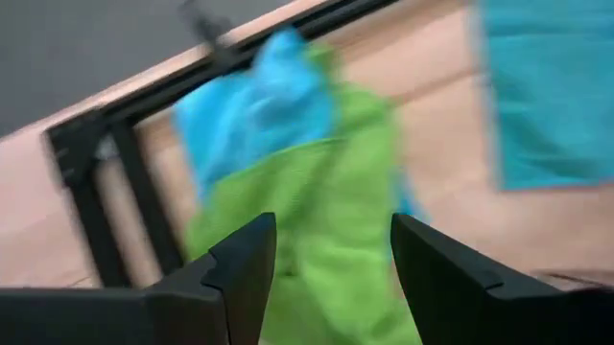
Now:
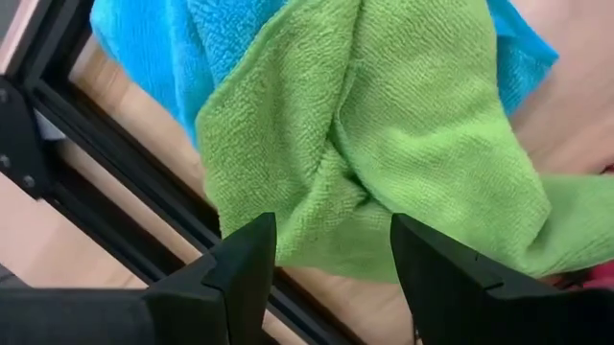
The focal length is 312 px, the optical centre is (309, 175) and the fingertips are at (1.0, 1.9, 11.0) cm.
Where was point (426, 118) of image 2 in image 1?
[343, 237]
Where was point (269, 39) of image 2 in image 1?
[277, 162]
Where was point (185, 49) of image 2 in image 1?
[229, 144]
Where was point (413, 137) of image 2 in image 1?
[334, 245]
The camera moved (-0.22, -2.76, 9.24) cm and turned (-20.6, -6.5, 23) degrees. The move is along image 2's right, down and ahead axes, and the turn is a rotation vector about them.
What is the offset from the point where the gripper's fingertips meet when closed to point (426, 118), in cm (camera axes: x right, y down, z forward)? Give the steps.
Same point in image 1: (343, 237)
Lens distortion: small
Corrected for the turn = (343, 237) rotated by (20.6, 6.5, -23) degrees = (378, 101)
Parallax in x = 378 − 426 = -48 px
Pixels from centre = 378 − 309 = 69 px
Depth = (focal length × move right − pixels from centre × move ahead) ÷ parallax = (312 × (-0.22) − 69 × 9.24) ÷ (-48) = (-68.64 − 637.56) ÷ (-48) = -706.2 ÷ (-48) = 14.7 cm
Right of the camera = (x − centre x) × depth ÷ focal length = (426 − 309) × 14.7 ÷ 312 = 5.5 cm
Down from the camera = (y − centre y) × depth ÷ focal length = (118 − 175) × 14.7 ÷ 312 = -2.7 cm
From the fingertips = (right, down, depth) − fingertips = (5.5, -2.7, 14.7) − (1.0, 1.9, 11.0) = (4.5, -4.6, 3.7) cm
Is that point where the fingertips would close? no
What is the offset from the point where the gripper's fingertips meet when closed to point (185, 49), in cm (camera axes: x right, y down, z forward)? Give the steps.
Same point in image 1: (229, 144)
Lens distortion: small
Corrected for the turn = (229, 144) rotated by (20.6, 6.5, -23) degrees = (231, 57)
Parallax in x = 231 − 185 = 46 px
Pixels from centre = 231 − 309 = -78 px
Depth = (focal length × move right − pixels from centre × move ahead) ÷ parallax = (312 × (-0.22) − (-78) × 9.24) ÷ 46 = (-68.64 − (-720.72)) ÷ 46 = 652.08 ÷ 46 = 14.2 cm
Right of the camera = (x − centre x) × depth ÷ focal length = (185 − 309) × 14.2 ÷ 312 = -5.6 cm
Down from the camera = (y − centre y) × depth ÷ focal length = (49 − 175) × 14.2 ÷ 312 = -5.7 cm
From the fingertips = (right, down, depth) − fingertips = (-5.6, -5.7, 14.2) − (1.0, 1.9, 11.0) = (-6.6, -7.6, 3.2) cm
Is that point where the fingertips would close? no
